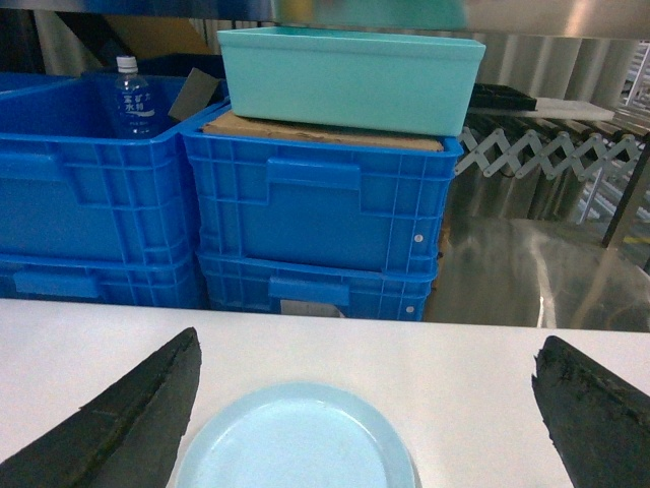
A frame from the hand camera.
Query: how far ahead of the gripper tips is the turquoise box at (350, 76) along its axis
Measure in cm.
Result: 44.3 centimeters more.
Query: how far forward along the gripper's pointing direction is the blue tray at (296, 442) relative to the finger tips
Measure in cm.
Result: Roughly 14.9 centimeters.
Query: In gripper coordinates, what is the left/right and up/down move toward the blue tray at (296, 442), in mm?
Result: Go 42 millimeters to the left and 254 millimeters down.
